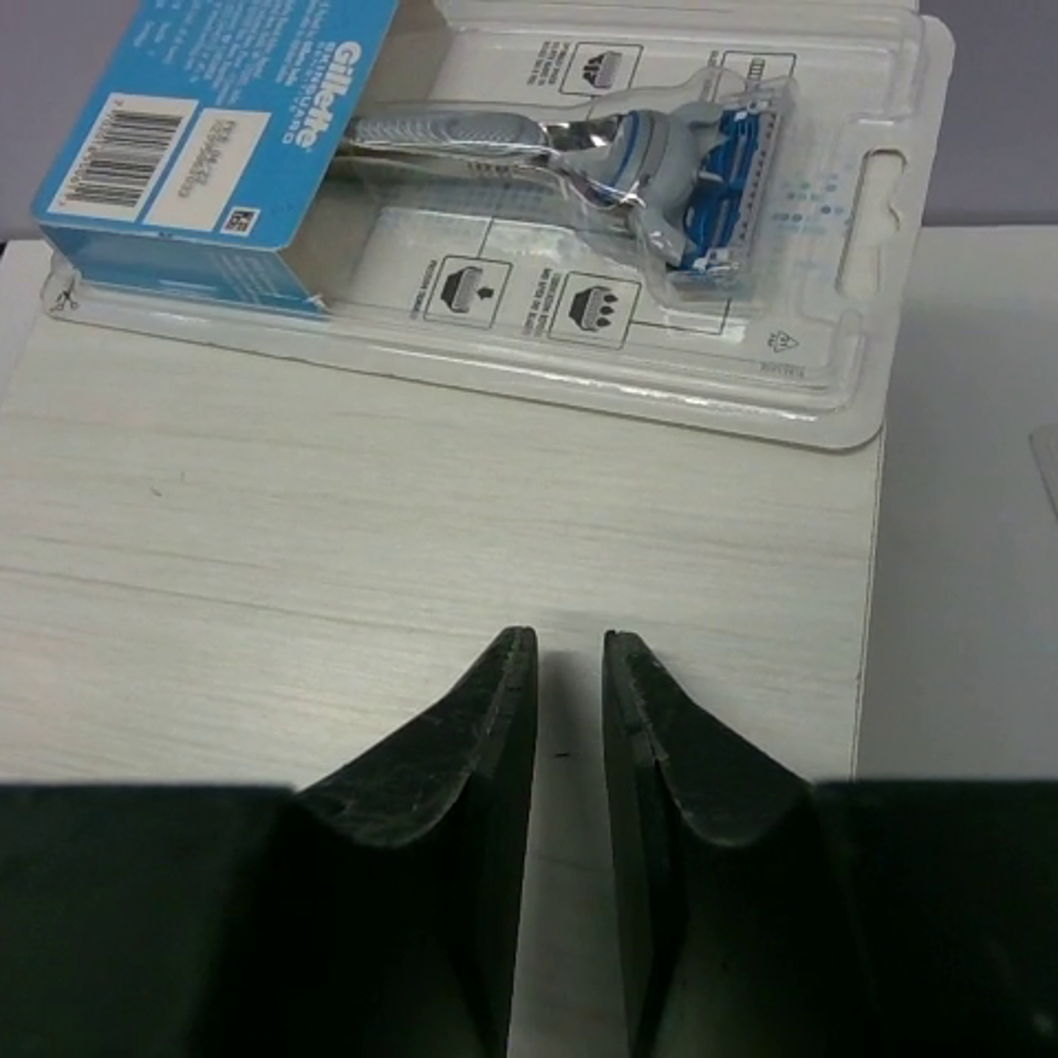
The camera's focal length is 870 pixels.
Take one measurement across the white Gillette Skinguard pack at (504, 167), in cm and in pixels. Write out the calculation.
Physical size ~ 18.0 cm
Endpoints: (93, 98), (915, 236)
Size in the image = sqrt((915 - 93)**2 + (236 - 98)**2) = 834 px
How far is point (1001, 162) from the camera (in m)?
0.499
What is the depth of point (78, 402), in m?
0.196
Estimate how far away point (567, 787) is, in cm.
14.5
